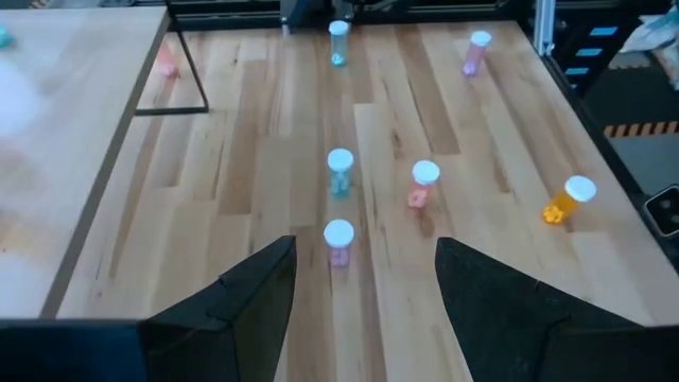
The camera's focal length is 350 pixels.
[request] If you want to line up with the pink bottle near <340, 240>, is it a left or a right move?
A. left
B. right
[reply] A.
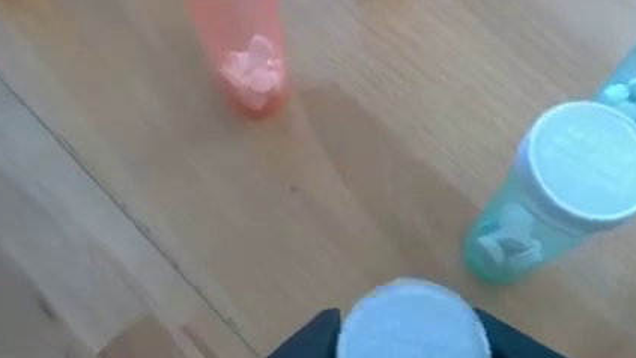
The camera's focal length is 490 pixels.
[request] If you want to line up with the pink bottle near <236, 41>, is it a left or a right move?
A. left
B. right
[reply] A.
